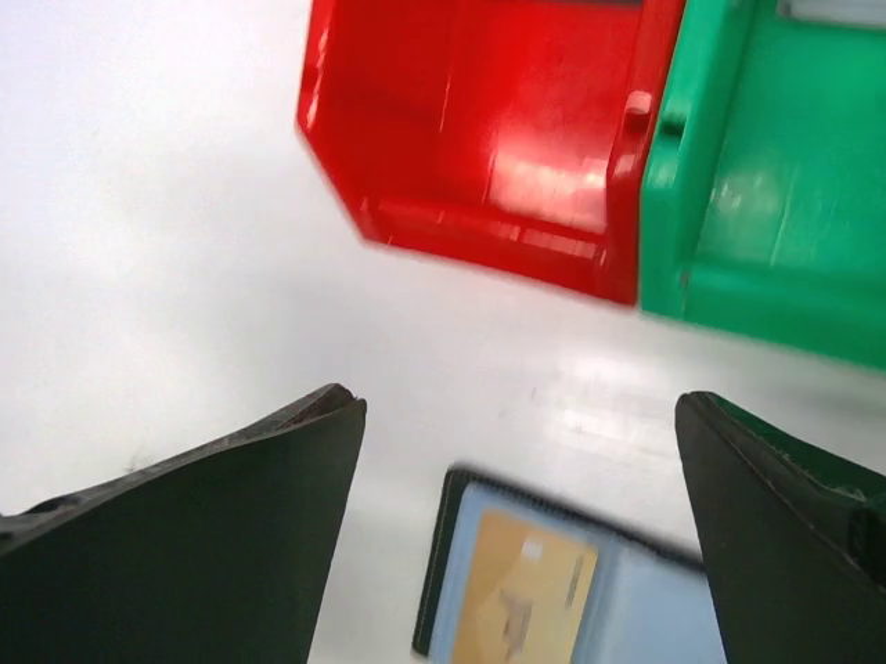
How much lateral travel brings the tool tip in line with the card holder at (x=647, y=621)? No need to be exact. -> From here, 5 centimeters to the right.
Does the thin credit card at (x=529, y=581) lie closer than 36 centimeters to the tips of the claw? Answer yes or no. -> yes
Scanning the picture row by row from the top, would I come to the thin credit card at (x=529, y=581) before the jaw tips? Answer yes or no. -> No.
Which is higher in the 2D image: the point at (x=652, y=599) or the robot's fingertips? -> In the 2D image, the robot's fingertips appear higher than the point at (x=652, y=599).
